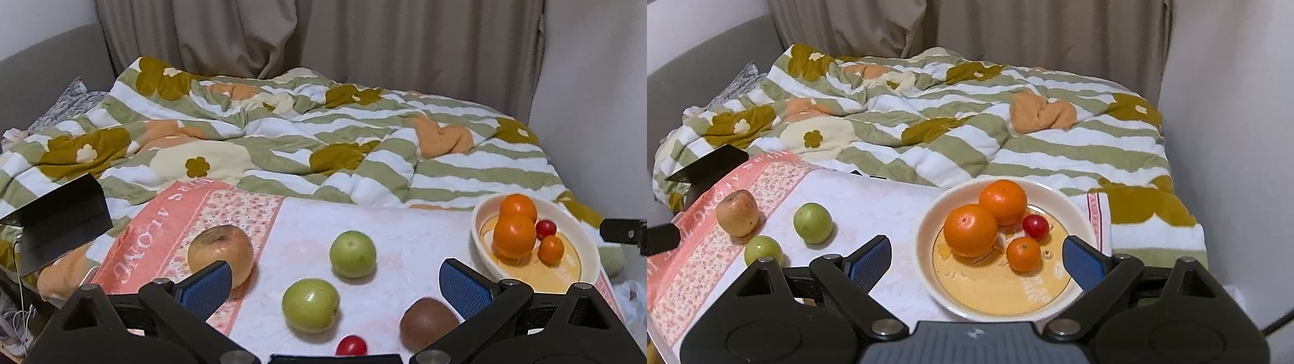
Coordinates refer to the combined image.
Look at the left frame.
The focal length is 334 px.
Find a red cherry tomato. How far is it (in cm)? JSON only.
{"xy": [351, 346], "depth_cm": 26.9}
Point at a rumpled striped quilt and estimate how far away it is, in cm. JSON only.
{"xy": [291, 136], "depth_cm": 96.4}
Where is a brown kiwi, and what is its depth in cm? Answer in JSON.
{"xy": [427, 324], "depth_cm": 27.7}
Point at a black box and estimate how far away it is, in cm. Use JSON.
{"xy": [59, 221], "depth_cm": 64.4}
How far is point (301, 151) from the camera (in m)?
0.90
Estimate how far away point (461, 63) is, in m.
1.38
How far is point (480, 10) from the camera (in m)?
1.22
